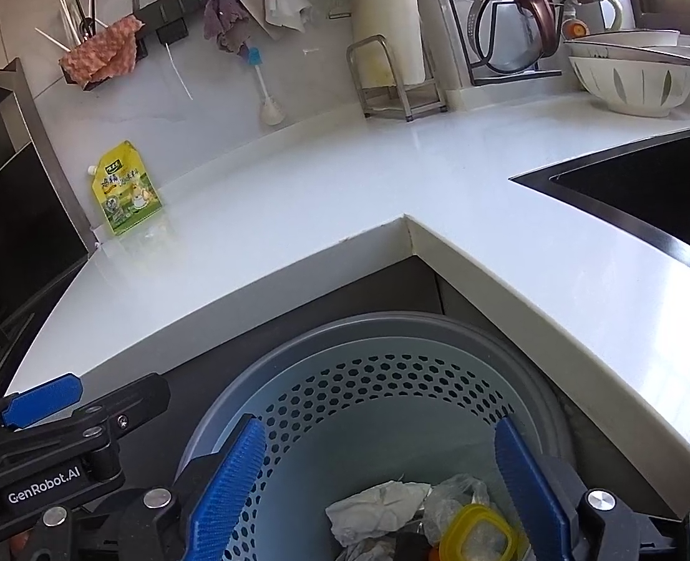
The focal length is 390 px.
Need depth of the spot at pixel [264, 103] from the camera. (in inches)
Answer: around 29 inches
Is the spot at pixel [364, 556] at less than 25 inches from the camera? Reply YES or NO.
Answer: YES
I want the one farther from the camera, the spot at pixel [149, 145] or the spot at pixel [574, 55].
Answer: the spot at pixel [149, 145]
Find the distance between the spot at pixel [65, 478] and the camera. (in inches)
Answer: around 3 inches
